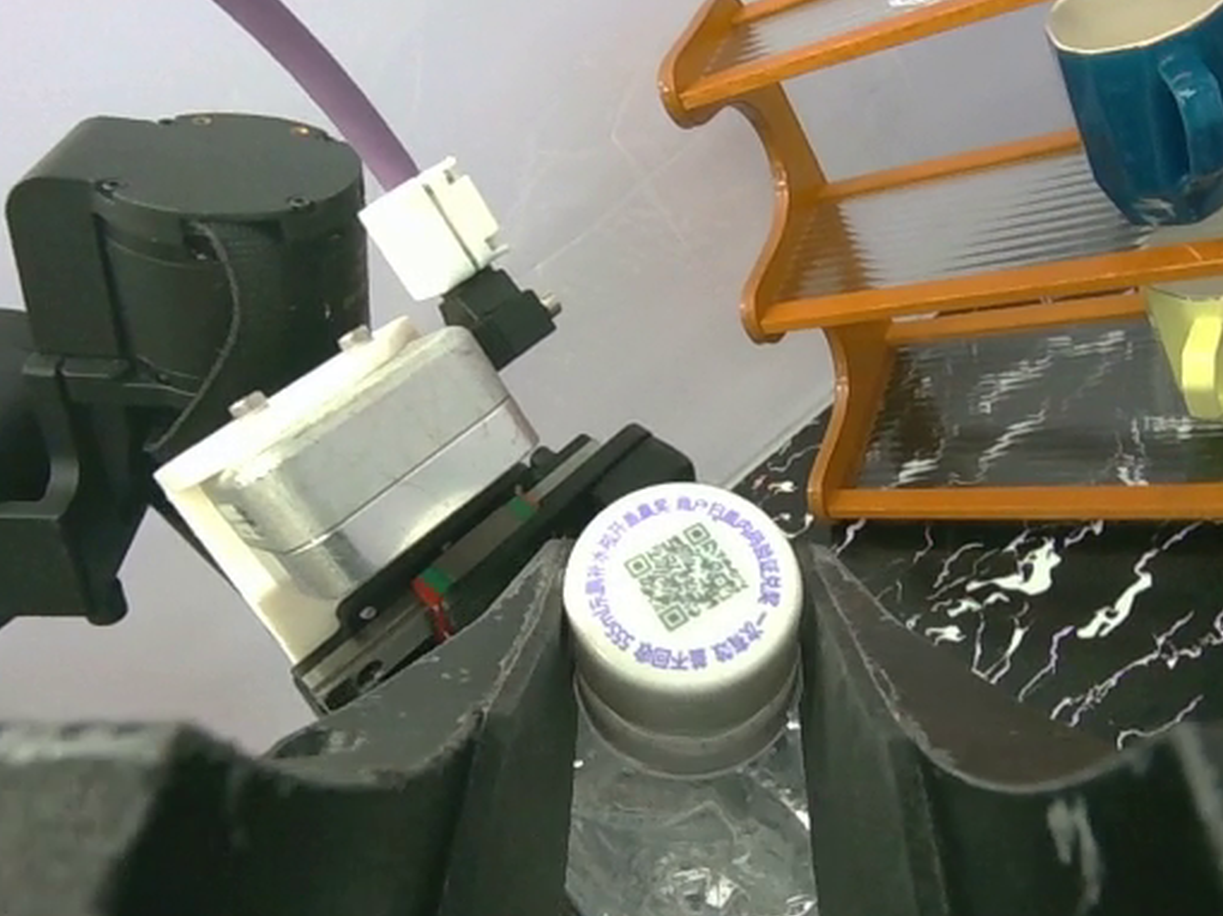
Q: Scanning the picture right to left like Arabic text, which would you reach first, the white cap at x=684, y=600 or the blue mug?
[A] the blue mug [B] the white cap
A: A
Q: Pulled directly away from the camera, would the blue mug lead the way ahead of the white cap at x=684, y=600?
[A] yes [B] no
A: A
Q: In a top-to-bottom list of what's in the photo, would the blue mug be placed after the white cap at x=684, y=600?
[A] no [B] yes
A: A
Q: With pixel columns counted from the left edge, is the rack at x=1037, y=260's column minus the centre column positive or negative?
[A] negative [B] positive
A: B
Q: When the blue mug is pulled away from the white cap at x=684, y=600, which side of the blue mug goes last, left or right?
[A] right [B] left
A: B
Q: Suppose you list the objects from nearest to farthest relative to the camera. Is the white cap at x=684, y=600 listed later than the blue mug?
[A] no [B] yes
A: A
